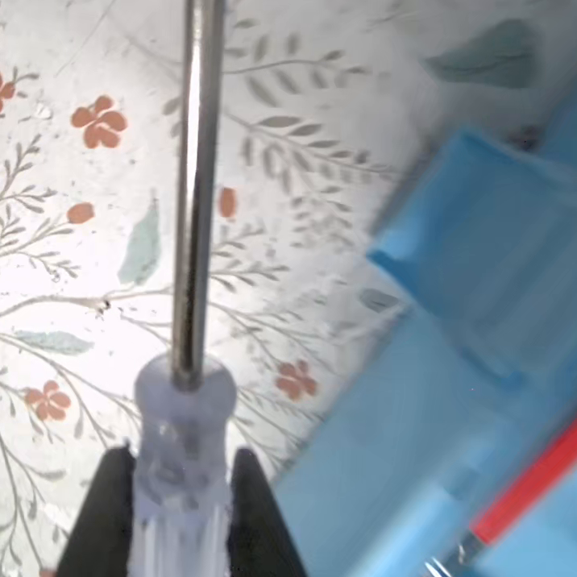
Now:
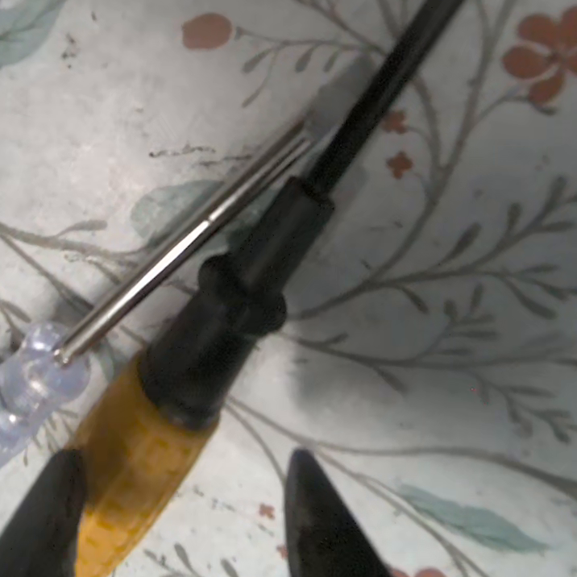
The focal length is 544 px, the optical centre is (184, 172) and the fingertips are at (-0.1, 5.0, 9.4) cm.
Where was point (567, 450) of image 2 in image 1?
[78, 281]
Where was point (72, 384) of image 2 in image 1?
out of view
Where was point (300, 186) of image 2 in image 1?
out of view
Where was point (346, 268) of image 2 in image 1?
out of view
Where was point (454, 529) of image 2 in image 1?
[49, 350]
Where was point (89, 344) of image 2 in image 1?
out of view
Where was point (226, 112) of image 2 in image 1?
out of view
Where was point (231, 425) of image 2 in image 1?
out of view
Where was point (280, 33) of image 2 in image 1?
out of view
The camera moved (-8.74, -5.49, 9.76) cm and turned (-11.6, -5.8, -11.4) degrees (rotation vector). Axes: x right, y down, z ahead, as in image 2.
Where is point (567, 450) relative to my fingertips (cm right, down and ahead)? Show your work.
In image 1: (78, 281)
Lens distortion: small
With the camera's turn undone = (78, 281) rotated by (11.6, 5.8, 11.4) degrees = (127, 152)
Parallax in x = 127 - 567 = -440 px
Pixels from centre = 127 - 184 = -57 px
Depth = (focal length * move right - pixels from centre * move ahead) / parallax = (544 * (-8.74) - (-57) * 9.76) / (-440) = (-4754.56 - (-556.32)) / (-440) = -4198.24 / (-440) = 9.5 cm
Right of the camera ≈ 6.8 cm
Down from the camera ≈ 4.6 cm
From the fingertips = (right, down, depth) - fingertips = (6.8, 4.6, 9.5) - (-0.1, 5.0, 9.4) = (6.9, -0.4, 0.1) cm
If I closed now, would that point be between the fingertips? no
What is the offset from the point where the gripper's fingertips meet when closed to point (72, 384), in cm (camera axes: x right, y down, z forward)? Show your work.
In image 1: out of view, so can't triangulate
Depth ≈ 10.6 cm
Right of the camera ≈ -2.2 cm
Down from the camera ≈ 3.9 cm
From the fingertips = (right, down, depth) - fingertips = (-2.2, 3.9, 10.6) - (-0.1, 5.0, 9.4) = (-2.1, -1.1, 1.2) cm
If I closed now, would that point be between the fingertips? no
